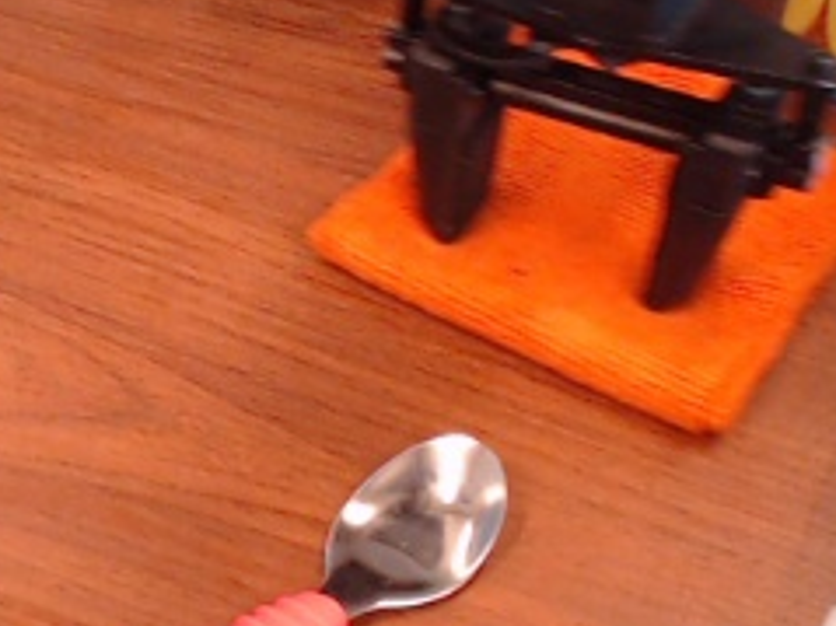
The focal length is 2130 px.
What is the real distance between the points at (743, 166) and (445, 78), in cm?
7.0
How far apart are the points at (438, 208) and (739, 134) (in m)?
0.078
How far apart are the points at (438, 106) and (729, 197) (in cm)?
7.0
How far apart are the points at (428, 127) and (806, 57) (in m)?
0.087
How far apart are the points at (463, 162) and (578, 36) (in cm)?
4.8
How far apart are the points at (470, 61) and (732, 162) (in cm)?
6.5
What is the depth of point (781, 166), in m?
0.463
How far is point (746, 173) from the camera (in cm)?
45.9
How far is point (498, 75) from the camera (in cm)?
48.8
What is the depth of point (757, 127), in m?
0.458
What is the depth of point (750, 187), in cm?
46.8
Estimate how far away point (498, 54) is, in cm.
48.8
